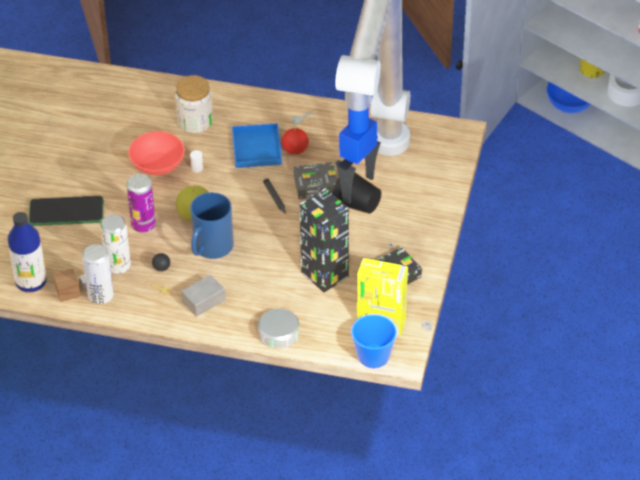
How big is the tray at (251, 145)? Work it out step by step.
Real size ≈ 10.0 cm
Edge pixels: (234, 147), (279, 144)
Apparent size = √((279 − 234)² + (147 − 144)²) = 45 px
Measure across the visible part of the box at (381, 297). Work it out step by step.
Real size ≈ 9.7 cm
Edge pixels: (358, 296), (405, 298)
Apparent size = √((405 − 358)² + (298 − 296)²) = 47 px
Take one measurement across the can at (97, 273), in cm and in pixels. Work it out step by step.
Real size ≈ 5.1 cm
Edge pixels: (85, 275), (110, 272)
Apparent size = √((110 − 85)² + (275 − 272)²) = 25 px
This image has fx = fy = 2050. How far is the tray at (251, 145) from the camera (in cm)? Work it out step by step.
Distance = focal length × real size ÷ apparent size = 2050 × 10.0 ÷ 45 = 455.6 cm
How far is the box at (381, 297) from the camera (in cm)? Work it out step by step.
Distance = focal length × real size ÷ apparent size = 2050 × 9.7 ÷ 47 = 423.1 cm
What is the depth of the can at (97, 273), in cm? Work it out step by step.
Distance = focal length × real size ÷ apparent size = 2050 × 5.1 ÷ 25 = 418.2 cm
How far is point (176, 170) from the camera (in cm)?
451.5
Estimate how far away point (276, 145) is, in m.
4.561
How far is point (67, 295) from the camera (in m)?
4.251
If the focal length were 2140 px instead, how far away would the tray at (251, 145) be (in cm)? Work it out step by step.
Distance = focal length × real size ÷ apparent size = 2140 × 10.0 ÷ 45 = 475.6 cm
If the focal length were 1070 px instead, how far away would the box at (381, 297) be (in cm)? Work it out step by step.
Distance = focal length × real size ÷ apparent size = 1070 × 9.7 ÷ 47 = 220.8 cm
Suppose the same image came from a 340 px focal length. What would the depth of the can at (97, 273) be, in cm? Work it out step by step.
Distance = focal length × real size ÷ apparent size = 340 × 5.1 ÷ 25 = 69.4 cm
